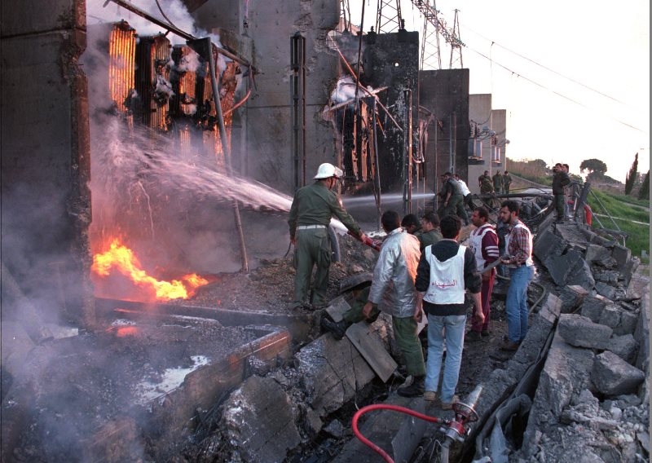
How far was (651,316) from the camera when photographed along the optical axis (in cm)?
324

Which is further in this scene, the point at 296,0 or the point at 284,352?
the point at 296,0

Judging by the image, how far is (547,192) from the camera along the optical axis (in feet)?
84.0

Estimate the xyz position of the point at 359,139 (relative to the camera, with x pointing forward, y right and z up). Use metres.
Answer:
(13.23, 0.88, 2.45)

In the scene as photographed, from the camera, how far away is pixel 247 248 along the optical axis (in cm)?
1009

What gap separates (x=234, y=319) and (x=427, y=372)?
232 cm

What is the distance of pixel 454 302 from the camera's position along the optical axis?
475 cm

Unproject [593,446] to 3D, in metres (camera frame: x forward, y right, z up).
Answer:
(3.50, 1.89, -1.52)

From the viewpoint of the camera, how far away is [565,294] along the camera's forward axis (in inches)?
337

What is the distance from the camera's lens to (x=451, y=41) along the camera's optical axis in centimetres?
3753

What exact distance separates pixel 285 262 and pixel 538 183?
41.2 metres

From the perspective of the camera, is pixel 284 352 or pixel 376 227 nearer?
pixel 284 352

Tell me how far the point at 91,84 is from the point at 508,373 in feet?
21.4

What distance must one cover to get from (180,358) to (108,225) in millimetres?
3402

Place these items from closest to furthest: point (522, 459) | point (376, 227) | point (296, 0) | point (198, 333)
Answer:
point (522, 459)
point (198, 333)
point (296, 0)
point (376, 227)

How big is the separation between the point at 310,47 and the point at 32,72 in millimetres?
6716

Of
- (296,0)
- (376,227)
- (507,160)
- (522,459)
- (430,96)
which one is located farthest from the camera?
(507,160)

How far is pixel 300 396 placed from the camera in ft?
15.9

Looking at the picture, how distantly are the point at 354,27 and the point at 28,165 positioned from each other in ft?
52.8

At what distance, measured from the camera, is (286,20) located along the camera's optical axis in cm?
1098

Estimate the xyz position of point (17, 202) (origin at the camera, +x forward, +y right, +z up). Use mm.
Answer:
(5703, -3554, 333)

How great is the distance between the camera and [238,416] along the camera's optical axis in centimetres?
405

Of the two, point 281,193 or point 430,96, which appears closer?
point 281,193
